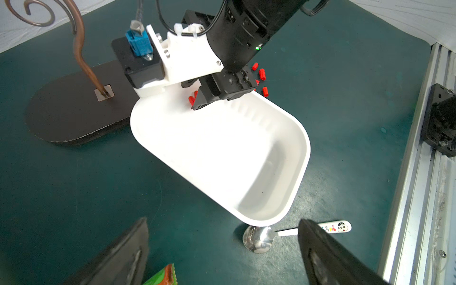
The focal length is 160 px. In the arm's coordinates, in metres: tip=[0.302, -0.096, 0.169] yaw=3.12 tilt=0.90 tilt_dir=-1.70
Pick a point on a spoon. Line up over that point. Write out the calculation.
Spoon: pixel (258, 236)
Spot straight below the gripper: (211, 221)
Gap right in the image ≈ 0.064 m
Gap up in the image ≈ -0.019 m
Image right, in the arm's axes = (cos(yaw), sin(yaw)) = (cos(3.12), sin(3.12)) = (-1.000, 0.022)
Image up, in the arm's axes = (-sin(yaw), cos(yaw)) = (-0.022, -1.000)
Move = gap right * image right + gap up * image up = 0.064 * (-1.000, 0.022) + (-0.019) * (-0.022, -1.000) = (-0.064, 0.020) m
Target = tip + move = (0.302, -0.096) + (-0.064, 0.020) = (0.238, -0.076) m
Length of the move = sqrt((-0.064)^2 + 0.020^2) = 0.067 m
Already lined up (within 0.02 m)? 0.067 >= 0.02, so no
